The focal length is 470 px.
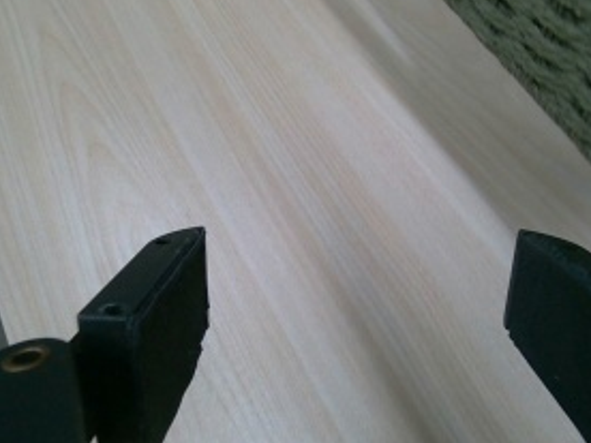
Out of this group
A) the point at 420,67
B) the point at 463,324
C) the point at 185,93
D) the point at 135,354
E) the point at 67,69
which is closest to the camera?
the point at 135,354

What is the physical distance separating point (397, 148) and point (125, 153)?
0.125 metres

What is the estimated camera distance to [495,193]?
6.88 inches

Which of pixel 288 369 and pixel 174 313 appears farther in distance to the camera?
pixel 288 369

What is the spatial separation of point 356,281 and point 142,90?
0.141 m

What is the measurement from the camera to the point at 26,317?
8.14 inches

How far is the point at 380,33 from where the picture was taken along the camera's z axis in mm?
208

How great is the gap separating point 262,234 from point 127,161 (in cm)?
7.7

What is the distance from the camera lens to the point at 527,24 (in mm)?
161

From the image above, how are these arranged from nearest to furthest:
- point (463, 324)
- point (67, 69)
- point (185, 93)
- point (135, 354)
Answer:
point (135, 354)
point (463, 324)
point (185, 93)
point (67, 69)

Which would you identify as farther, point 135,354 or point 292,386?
point 292,386

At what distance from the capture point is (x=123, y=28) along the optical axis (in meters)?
0.245

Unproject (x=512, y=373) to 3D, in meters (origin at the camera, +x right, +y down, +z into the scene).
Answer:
(0.074, 0.052, 0.156)

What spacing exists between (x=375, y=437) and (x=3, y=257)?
0.599 feet

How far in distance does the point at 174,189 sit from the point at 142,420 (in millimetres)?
148

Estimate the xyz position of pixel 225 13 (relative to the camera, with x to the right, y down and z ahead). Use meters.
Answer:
(-0.034, -0.103, 0.232)

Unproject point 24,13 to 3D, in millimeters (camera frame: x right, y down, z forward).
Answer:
(-151, -116, 265)

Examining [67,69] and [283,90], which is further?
[67,69]

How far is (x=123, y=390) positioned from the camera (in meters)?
0.070

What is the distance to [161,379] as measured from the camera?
7.6cm

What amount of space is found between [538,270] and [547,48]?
0.108 meters

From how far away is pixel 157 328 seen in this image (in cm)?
7.5

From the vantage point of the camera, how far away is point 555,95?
0.551 ft
